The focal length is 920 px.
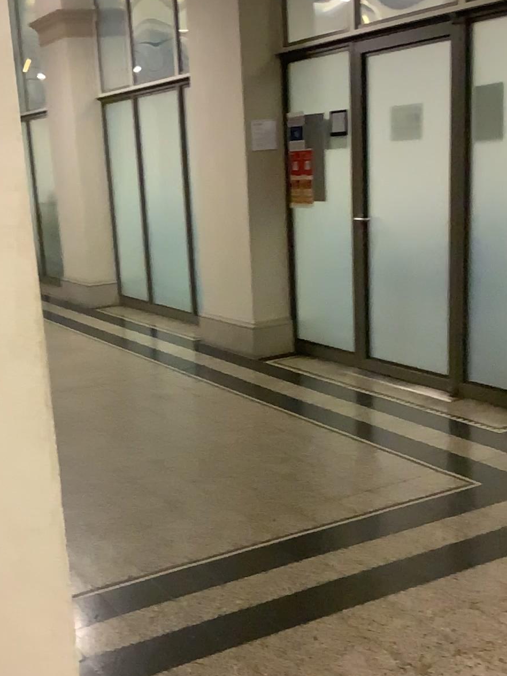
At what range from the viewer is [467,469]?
432 centimetres

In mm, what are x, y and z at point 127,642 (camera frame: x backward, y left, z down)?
(-2885, 403, 975)

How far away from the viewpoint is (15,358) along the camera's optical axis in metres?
1.46

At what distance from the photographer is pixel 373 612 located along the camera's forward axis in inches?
119

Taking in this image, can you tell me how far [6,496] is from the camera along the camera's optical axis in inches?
58.5

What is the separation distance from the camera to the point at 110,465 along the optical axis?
4612mm

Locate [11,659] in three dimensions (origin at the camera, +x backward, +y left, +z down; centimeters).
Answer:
(-153, 42, 55)

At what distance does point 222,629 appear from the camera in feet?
9.67

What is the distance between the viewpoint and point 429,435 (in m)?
4.84

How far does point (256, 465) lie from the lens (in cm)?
454

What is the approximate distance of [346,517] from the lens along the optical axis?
12.6ft
